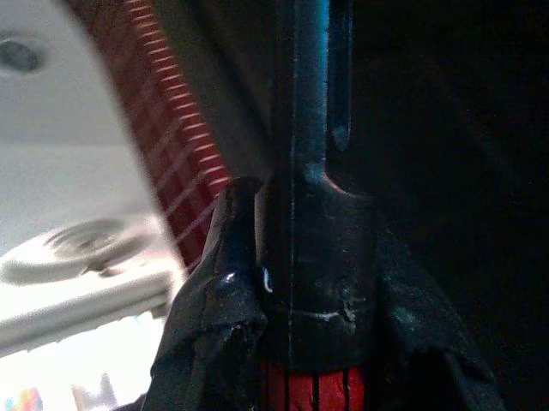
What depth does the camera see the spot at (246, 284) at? about 6 cm
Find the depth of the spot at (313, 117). about 6 cm
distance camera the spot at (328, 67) about 6 cm
